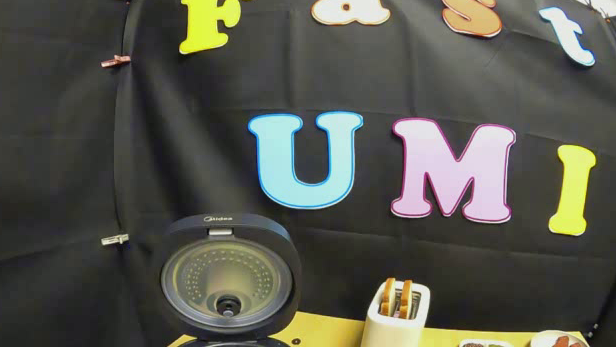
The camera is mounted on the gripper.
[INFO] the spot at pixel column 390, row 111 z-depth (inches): 34.3
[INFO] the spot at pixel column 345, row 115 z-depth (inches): 35.4
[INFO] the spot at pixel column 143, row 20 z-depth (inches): 41.1
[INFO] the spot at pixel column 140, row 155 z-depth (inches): 40.6
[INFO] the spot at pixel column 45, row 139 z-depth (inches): 28.6
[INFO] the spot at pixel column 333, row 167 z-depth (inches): 35.9
